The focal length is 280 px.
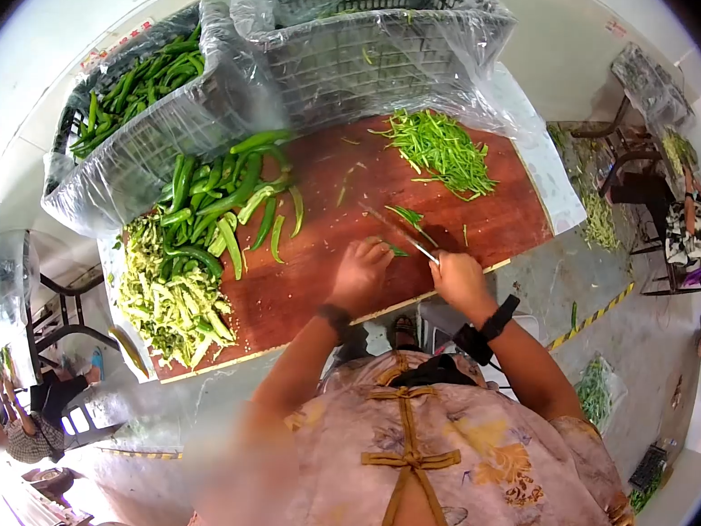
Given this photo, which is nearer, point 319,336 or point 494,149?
point 319,336

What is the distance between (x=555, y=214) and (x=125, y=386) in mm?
2057

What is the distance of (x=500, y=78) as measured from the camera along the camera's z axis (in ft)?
1.90

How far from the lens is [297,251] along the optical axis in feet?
1.71

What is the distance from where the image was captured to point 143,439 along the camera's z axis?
1014 millimetres

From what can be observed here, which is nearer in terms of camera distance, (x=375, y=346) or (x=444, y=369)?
(x=444, y=369)

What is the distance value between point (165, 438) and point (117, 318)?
1.10 metres

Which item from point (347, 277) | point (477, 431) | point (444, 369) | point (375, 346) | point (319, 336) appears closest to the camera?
point (477, 431)

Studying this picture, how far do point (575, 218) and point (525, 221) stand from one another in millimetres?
183

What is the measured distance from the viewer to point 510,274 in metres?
1.22

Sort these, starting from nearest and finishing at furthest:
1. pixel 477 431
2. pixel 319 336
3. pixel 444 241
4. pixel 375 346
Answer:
pixel 477 431
pixel 319 336
pixel 444 241
pixel 375 346

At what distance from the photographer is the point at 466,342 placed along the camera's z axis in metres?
0.38

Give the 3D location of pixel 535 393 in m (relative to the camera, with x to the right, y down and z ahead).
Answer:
(0.234, 0.159, 0.261)

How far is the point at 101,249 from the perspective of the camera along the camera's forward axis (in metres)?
0.51

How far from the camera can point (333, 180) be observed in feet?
1.76

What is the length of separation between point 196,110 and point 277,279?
341 millimetres

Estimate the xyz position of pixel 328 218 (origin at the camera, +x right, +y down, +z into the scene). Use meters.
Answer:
(-0.042, -0.087, 0.531)

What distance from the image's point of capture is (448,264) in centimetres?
39.8

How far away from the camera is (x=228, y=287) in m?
0.51

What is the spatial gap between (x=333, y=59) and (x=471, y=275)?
412 mm

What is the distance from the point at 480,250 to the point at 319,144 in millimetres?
402

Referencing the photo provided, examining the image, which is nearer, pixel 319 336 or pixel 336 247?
pixel 319 336

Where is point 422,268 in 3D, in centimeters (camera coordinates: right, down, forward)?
(13.9, 1.1, 52.4)
